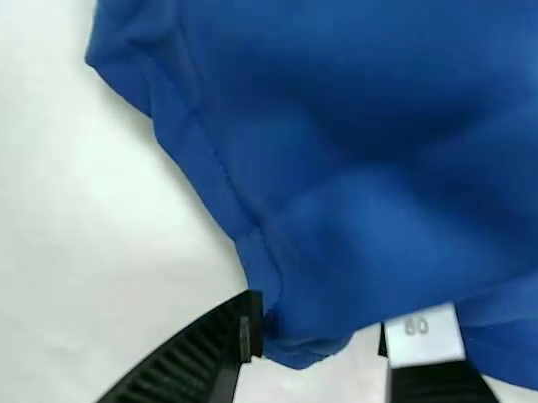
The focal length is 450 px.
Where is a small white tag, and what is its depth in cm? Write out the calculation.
Position in the image: (421, 336)
Edges: (387, 347), (459, 330)
Size in the image = √((459 - 387)² + (347 - 330)²) = 74 px
Actual size ≈ 1.6 cm
Depth = focal length · actual size / size in the image = 450 · 1.6 / 74 = 9.7 cm
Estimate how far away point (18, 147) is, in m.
0.151
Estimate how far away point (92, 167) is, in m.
0.150
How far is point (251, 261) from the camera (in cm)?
14.3
